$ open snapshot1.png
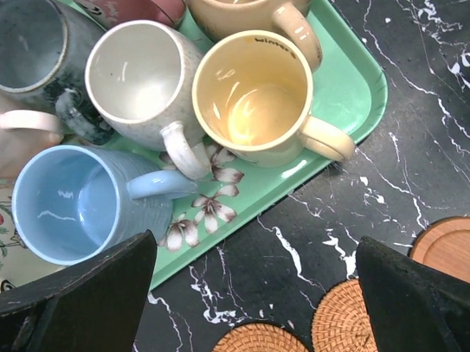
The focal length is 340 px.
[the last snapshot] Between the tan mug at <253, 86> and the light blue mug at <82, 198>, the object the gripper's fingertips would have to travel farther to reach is the light blue mug.
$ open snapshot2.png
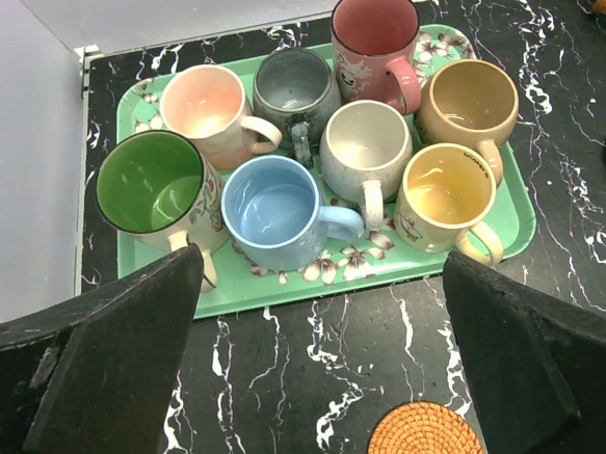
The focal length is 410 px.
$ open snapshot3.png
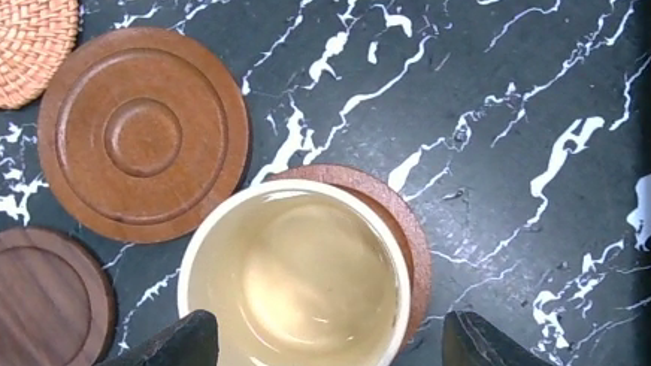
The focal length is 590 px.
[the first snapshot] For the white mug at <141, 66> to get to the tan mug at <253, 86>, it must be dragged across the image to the right.
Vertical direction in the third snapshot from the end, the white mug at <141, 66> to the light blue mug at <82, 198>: down.
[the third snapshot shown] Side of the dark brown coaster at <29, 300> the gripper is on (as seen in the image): right
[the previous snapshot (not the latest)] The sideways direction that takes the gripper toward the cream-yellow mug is right.
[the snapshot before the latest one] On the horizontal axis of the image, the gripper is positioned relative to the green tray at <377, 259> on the left.
